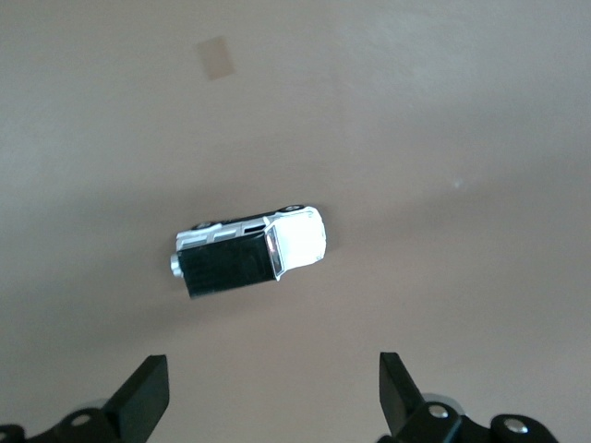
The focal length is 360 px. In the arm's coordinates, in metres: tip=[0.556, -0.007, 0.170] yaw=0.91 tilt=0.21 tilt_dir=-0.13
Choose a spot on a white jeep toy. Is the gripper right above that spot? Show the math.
White jeep toy: at (251, 254)
Where the gripper would land: (267, 260)
Offset right in the image ≈ -0.013 m
Offset up in the image ≈ 0.007 m
Image right, in the arm's axes = (cos(yaw), sin(yaw)) = (cos(0.91), sin(0.91)) = (0.614, 0.790)
Image up, in the arm's axes = (-sin(yaw), cos(yaw)) = (-0.790, 0.614)
Move = offset right * image right + offset up * image up = -0.013 * (0.614, 0.790) + 0.007 * (-0.790, 0.614) = (-0.014, -0.006) m
Goal = tip + move = (0.556, -0.007) + (-0.014, -0.006) = (0.542, -0.013) m
Length of the move = sqrt((-0.014)^2 + (-0.006)^2) = 0.015 m
Lined up (within 0.02 m)? 0.015 < 0.02, so yes
